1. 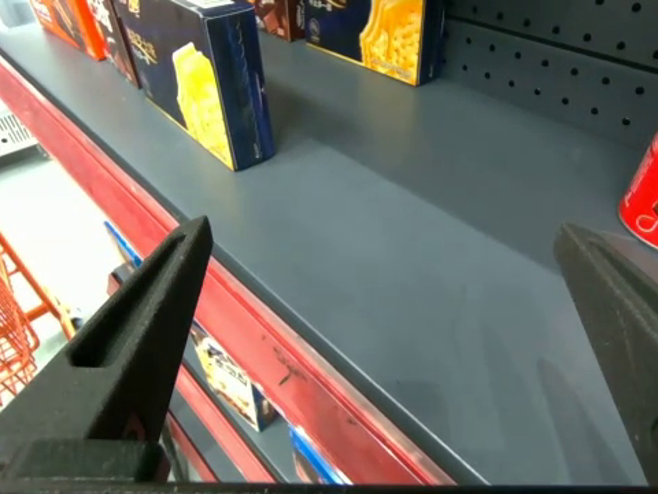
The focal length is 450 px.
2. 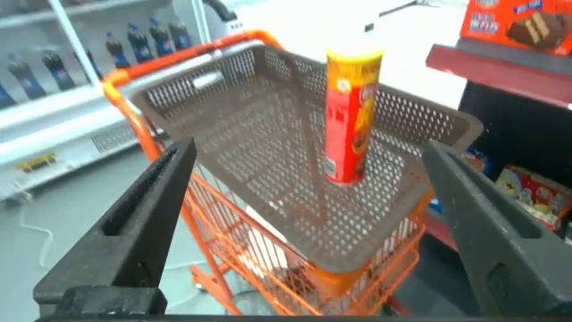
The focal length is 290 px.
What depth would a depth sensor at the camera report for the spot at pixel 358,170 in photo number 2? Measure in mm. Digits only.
426
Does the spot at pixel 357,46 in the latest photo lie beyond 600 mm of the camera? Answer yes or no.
No.
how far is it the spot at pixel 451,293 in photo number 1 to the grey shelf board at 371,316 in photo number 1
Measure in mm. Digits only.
46
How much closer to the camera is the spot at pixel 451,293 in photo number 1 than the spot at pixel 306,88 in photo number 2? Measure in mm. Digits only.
379
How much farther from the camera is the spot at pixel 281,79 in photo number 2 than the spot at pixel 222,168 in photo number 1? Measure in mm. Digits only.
316
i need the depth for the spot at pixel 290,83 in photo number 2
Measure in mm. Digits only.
638
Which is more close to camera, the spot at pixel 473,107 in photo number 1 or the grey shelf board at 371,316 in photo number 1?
grey shelf board at 371,316 in photo number 1
